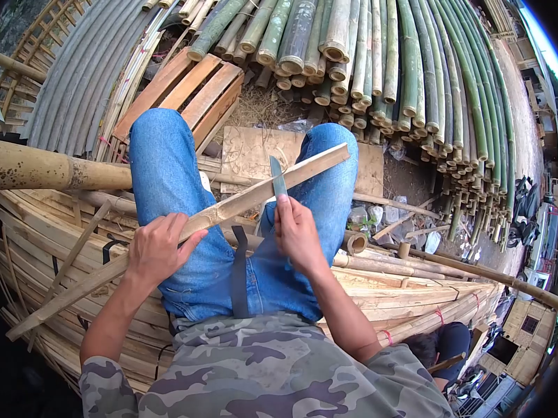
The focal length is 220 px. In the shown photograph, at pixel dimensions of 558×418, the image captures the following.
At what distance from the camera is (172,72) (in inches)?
29.24

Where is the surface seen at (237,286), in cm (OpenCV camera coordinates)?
(-6.8, 12.8, 33.6)

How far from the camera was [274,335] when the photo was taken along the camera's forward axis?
290 mm

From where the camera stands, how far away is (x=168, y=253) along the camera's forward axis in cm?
25.7

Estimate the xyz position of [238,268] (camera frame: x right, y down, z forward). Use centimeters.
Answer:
(-7.0, 10.5, 36.3)

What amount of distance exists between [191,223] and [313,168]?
0.215 metres

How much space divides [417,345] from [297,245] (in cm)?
58.5

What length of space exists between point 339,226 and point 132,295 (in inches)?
14.46

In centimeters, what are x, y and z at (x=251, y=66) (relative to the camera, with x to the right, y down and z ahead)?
(-15.8, -89.1, 112.1)

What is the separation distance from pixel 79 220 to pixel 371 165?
1.657m

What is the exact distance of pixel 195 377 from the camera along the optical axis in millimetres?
187

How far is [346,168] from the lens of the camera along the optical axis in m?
0.379

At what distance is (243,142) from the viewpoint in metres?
1.207

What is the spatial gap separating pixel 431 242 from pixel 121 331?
2.218m

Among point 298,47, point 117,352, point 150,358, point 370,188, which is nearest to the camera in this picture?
point 117,352

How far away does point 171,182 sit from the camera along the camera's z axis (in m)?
0.292

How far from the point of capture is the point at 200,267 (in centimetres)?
33.5

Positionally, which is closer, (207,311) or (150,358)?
(207,311)

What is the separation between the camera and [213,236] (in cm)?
35.3

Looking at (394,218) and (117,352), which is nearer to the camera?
(117,352)

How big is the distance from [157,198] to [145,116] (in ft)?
0.460

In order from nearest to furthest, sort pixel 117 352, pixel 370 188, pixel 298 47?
pixel 117 352, pixel 298 47, pixel 370 188
